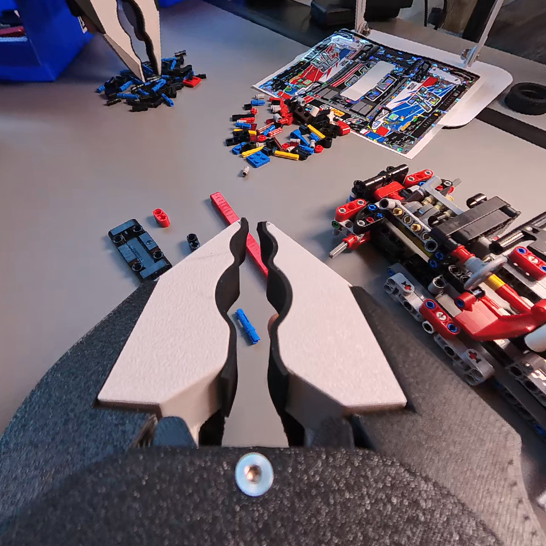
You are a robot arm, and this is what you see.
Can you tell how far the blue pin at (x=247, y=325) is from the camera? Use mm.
Approximately 195 millimeters.

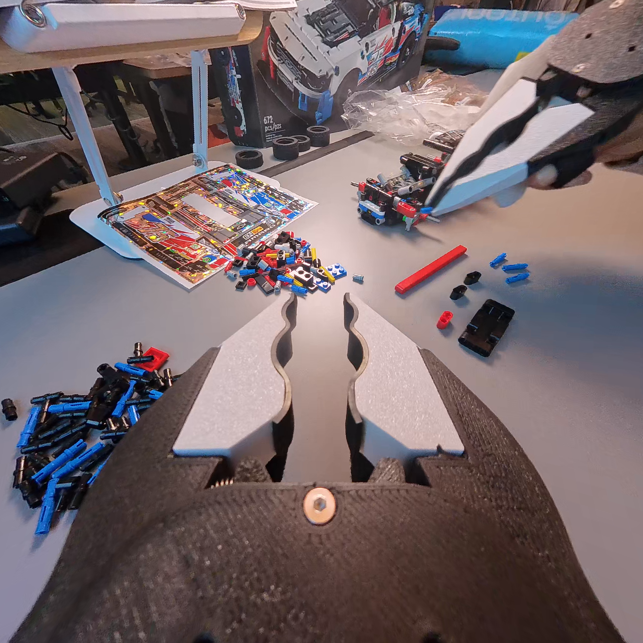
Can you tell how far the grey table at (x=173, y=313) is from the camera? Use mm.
Approximately 229 millimeters.

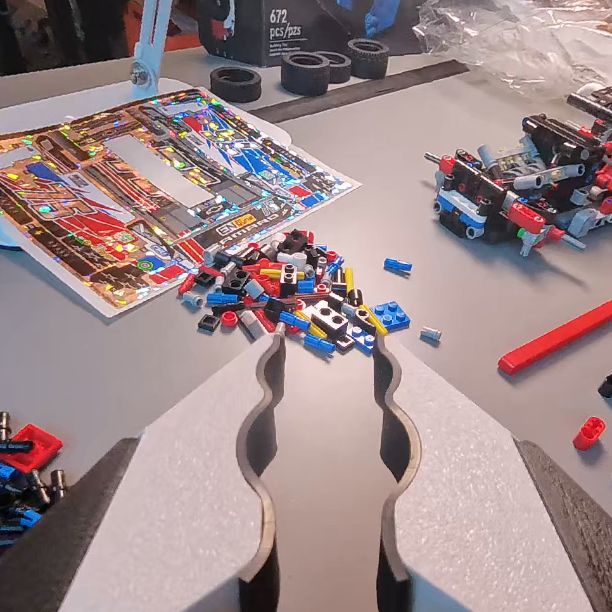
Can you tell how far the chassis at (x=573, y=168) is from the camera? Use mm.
Approximately 331 millimeters.

